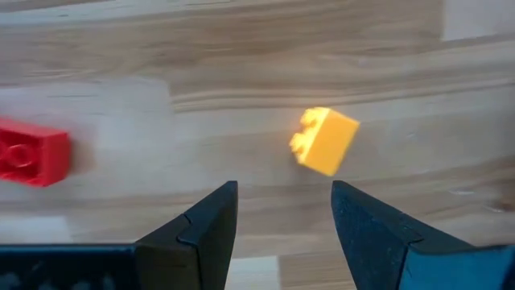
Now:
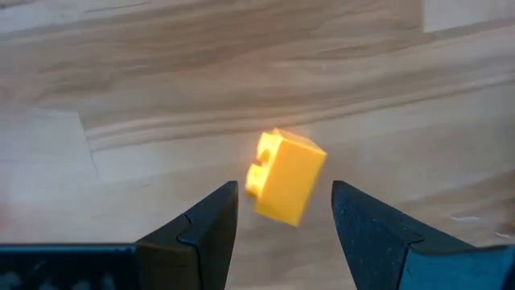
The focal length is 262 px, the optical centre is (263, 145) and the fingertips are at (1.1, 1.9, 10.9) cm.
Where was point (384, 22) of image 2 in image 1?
[411, 30]
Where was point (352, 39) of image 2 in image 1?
[385, 42]
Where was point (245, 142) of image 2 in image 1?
[293, 115]
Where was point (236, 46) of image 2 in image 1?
[296, 39]
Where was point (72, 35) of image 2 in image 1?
[173, 21]
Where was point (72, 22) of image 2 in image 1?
[175, 11]
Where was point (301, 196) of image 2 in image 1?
[335, 157]
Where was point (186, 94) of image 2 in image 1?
[252, 74]
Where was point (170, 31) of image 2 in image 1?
[246, 24]
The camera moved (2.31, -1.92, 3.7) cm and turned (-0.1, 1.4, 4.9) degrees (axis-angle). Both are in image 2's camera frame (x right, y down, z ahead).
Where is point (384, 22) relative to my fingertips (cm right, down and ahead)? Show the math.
Same point in image 1: (411, 30)
Lens distortion: small
Corrected for the turn = (411, 30) rotated by (0.1, -1.4, -4.9) degrees = (393, 19)
Disparity in x = 393 - 384 = 9 px, too small to triangulate
Depth by eye ≈ 12.0 cm
Right of the camera = (x - centre x) · depth / focal length = (384 - 263) · 12.0 / 262 = 5.5 cm
Down from the camera = (y - centre y) · depth / focal length = (22 - 145) · 12.0 / 262 = -5.6 cm
From the fingertips = (right, down, depth) - fingertips = (5.5, -5.6, 12.0) - (1.1, 1.9, 10.9) = (4.4, -7.5, 1.1) cm
Between the fingers? no
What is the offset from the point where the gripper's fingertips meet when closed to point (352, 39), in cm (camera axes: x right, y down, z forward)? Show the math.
Same point in image 1: (385, 42)
Lens distortion: small, but the shift is too small to rely on once the turn is undone
Depth by eye ≈ 12.2 cm
Right of the camera = (x - centre x) · depth / focal length = (352 - 263) · 12.2 / 262 = 4.1 cm
Down from the camera = (y - centre y) · depth / focal length = (39 - 145) · 12.2 / 262 = -4.9 cm
From the fingertips = (right, down, depth) - fingertips = (4.1, -4.9, 12.2) - (1.1, 1.9, 10.9) = (3.0, -6.8, 1.3) cm
Between the fingers? no
